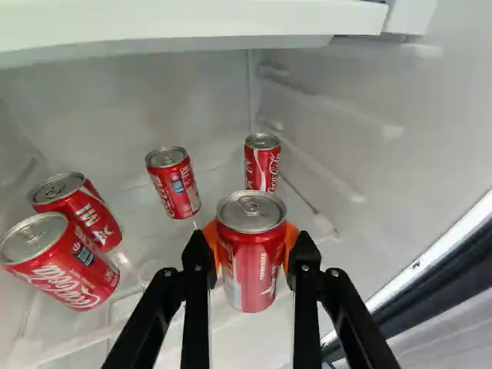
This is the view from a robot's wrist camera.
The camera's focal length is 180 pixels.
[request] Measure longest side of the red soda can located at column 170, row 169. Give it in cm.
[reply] Roughly 10.9 cm
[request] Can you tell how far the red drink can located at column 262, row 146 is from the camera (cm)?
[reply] Roughly 27.4 cm
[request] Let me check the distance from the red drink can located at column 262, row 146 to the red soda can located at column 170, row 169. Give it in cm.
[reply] Roughly 13.2 cm
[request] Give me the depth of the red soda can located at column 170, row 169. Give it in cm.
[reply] Roughly 23.9 cm
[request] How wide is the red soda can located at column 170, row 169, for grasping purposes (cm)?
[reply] Roughly 5.2 cm
